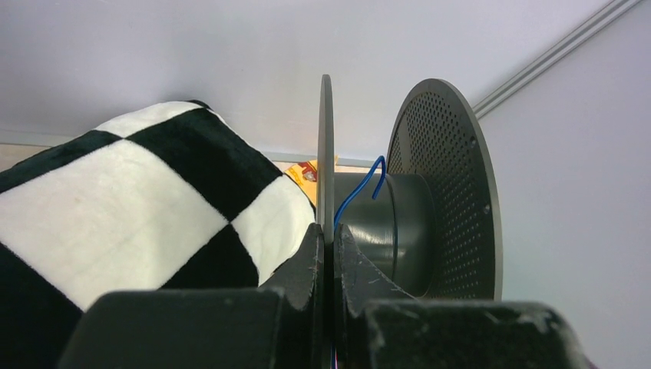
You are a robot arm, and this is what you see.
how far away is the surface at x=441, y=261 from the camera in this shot 17.5 centimeters.
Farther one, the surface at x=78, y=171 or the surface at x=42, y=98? The surface at x=42, y=98.
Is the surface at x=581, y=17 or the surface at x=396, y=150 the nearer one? The surface at x=396, y=150.
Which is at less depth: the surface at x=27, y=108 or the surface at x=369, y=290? The surface at x=369, y=290.
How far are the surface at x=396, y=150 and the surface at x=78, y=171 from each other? 30.3 centimeters.
